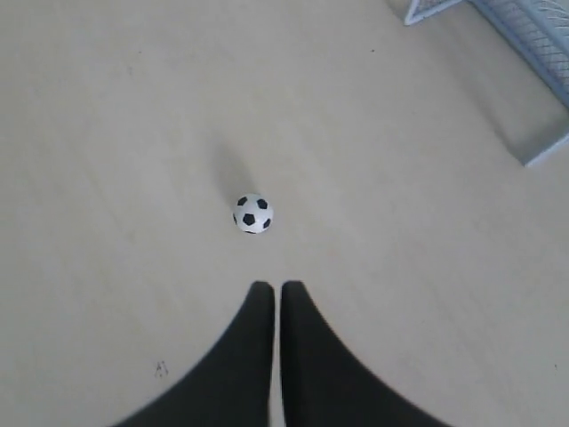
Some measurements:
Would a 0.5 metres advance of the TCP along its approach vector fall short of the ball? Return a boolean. false
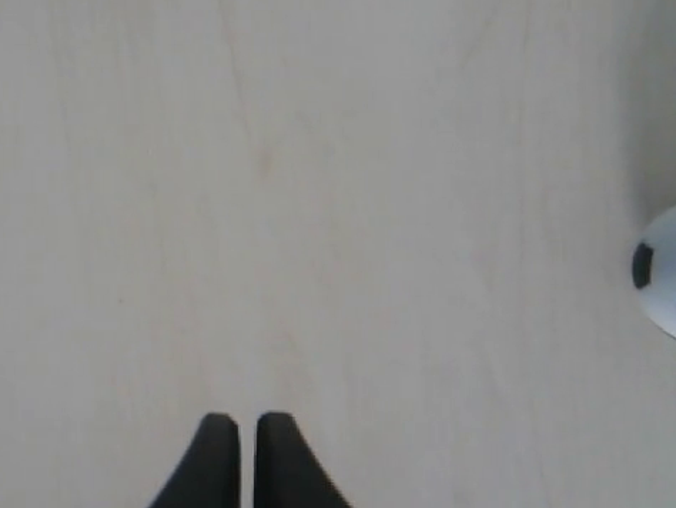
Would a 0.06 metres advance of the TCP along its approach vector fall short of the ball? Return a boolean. false
